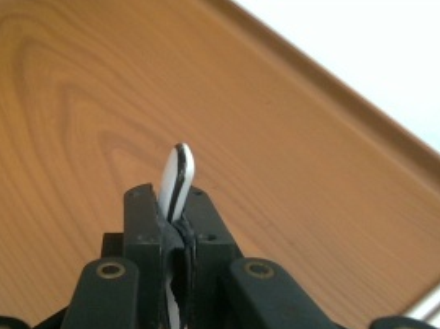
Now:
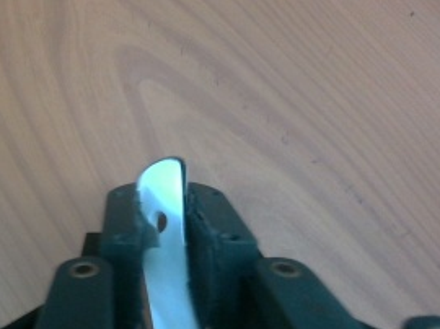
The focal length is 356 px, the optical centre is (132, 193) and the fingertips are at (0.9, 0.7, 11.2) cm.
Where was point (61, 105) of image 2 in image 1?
[66, 166]
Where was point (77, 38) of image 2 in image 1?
[75, 128]
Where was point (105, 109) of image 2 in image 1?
[92, 167]
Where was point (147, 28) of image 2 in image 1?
[115, 119]
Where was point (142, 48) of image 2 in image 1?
[113, 130]
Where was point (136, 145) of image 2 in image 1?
[110, 187]
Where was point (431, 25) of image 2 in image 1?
[281, 108]
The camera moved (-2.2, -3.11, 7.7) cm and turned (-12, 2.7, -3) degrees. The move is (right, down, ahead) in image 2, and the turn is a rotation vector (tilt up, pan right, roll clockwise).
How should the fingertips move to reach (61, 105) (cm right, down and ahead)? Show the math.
Same point in image 1: (66, 166)
Lens distortion: small
Without the rotation = (66, 166) rotated by (12, -2.7, 3) degrees = (49, 84)
Parallax in y = 84 - 105 = -21 px
Pixels from centre = 84 - 193 = -109 px
Depth = (focal length × move down - pixels from centre × move ahead) / parallax = (356 × (-3.11) - (-109) × 7.7) / (-21) = (-1107.16 - (-839.3)) / (-21) = -267.86 / (-21) = 12.8 cm
Right of the camera = (x - centre x) × depth / focal length = (61 - 132) × 12.8 / 356 = -2.6 cm
Down from the camera = (y - centre y) × depth / focal length = (105 - 193) × 12.8 / 356 = -3.2 cm
Offset = (right, down, depth) - fingertips = (-2.6, -3.2, 12.8) - (0.9, 0.7, 11.2) = (-3.5, -3.9, 1.6) cm
Between the fingers? no
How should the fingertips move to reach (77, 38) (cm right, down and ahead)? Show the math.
Same point in image 1: (75, 128)
Lens distortion: small
Without the rotation = (75, 128) rotated by (12, -2.7, 3) degrees = (59, 42)
Parallax in x = 59 - 77 = -18 px
Pixels from centre = 59 - 132 = -73 px
Depth = (focal length × move right - pixels from centre × move ahead) / parallax = (356 × (-2.2) - (-73) × 7.7) / (-18) = (-783.2 - (-562.1)) / (-18) = -221.1 / (-18) = 12.3 cm
Right of the camera = (x - centre x) × depth / focal length = (77 - 132) × 12.3 / 356 = -1.9 cm
Down from the camera = (y - centre y) × depth / focal length = (38 - 193) × 12.3 / 356 = -5.4 cm
Offset = (right, down, depth) - fingertips = (-1.9, -5.4, 12.3) - (0.9, 0.7, 11.2) = (-2.8, -6.1, 1.1) cm
Between the fingers? no
